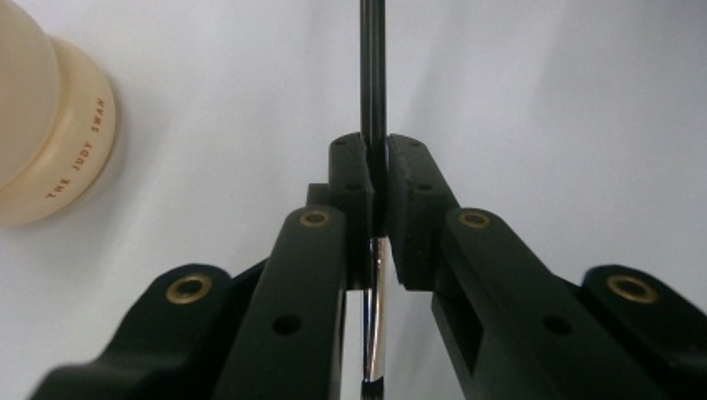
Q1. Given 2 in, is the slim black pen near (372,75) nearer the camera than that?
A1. nope

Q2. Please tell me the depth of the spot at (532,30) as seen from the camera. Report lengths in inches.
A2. Maybe 7.0 in.

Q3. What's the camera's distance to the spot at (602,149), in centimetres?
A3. I'd estimate 16.1 cm.

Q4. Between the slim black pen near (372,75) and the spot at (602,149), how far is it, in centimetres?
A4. I'd say 12.3 cm.

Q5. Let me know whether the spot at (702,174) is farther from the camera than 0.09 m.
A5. yep

